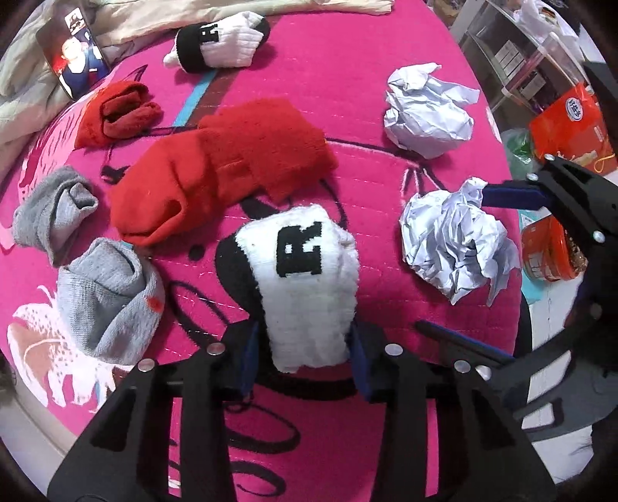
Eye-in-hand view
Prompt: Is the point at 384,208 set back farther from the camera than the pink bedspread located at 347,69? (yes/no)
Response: no

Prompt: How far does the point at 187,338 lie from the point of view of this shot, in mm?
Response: 115 mm or so.

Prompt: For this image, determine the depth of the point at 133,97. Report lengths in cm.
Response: About 12.8 cm from the camera.

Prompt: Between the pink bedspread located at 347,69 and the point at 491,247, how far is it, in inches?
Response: It's about 7.3 in.

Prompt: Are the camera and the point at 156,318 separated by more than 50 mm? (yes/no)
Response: yes

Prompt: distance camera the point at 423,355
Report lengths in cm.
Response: The camera is 12.0 cm from the point at 423,355.

